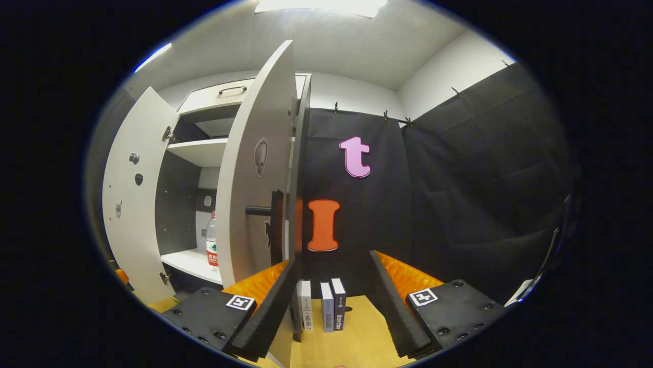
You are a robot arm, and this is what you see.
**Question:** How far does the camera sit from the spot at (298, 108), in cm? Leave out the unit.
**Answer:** 44.1

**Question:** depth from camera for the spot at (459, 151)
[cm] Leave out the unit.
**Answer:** 65.9

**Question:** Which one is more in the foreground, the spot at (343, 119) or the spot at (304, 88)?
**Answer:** spot at (304, 88)

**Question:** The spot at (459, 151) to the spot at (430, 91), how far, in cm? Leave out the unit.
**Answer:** 135.4

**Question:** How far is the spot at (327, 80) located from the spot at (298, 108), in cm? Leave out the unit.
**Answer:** 175.8

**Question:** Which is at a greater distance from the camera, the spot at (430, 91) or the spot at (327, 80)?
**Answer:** spot at (327, 80)

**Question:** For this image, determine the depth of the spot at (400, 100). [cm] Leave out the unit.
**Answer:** 181.2

